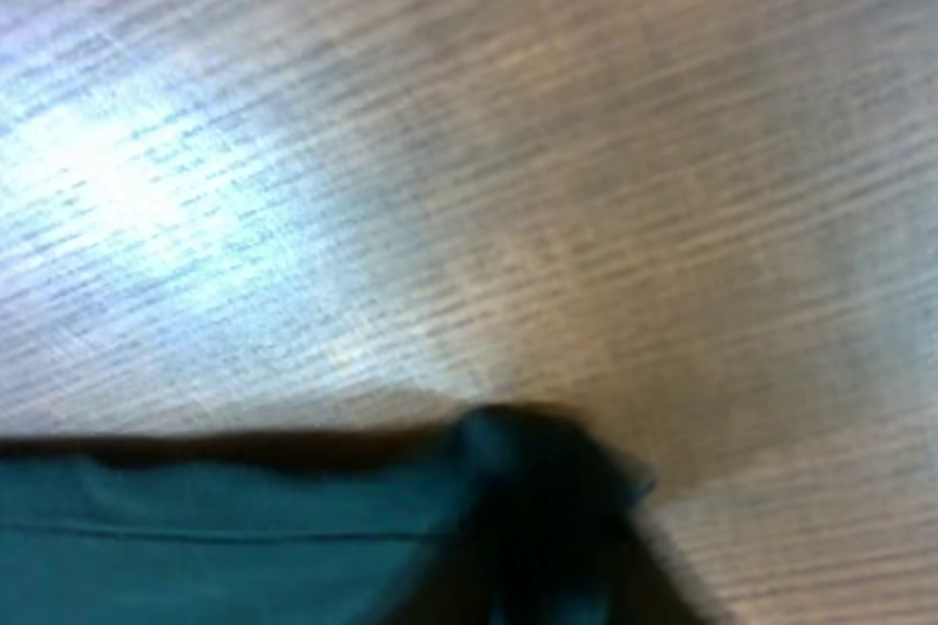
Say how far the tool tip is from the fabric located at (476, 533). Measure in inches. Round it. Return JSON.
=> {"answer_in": 1}
